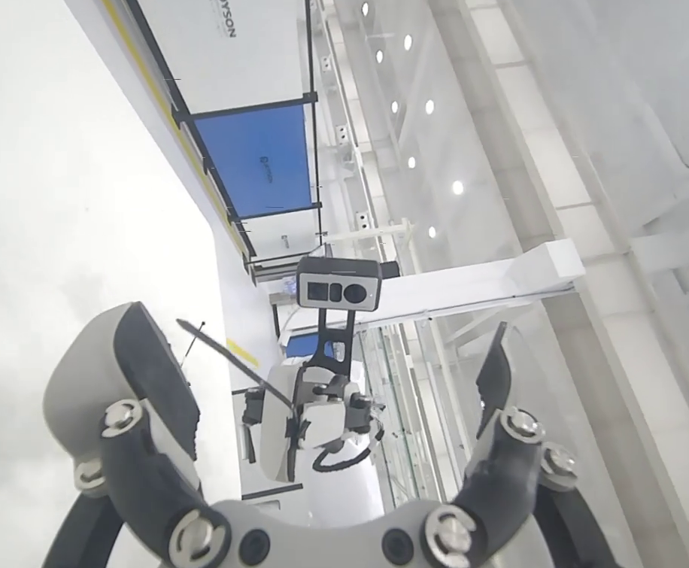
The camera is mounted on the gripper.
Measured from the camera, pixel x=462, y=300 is 2.99 m away.
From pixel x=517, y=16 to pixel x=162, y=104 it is 3.22 m.
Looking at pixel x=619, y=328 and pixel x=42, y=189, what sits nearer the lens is pixel x=42, y=189.
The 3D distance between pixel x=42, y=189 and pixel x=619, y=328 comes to 3.19 m.
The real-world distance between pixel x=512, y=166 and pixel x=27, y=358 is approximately 3.96 m.
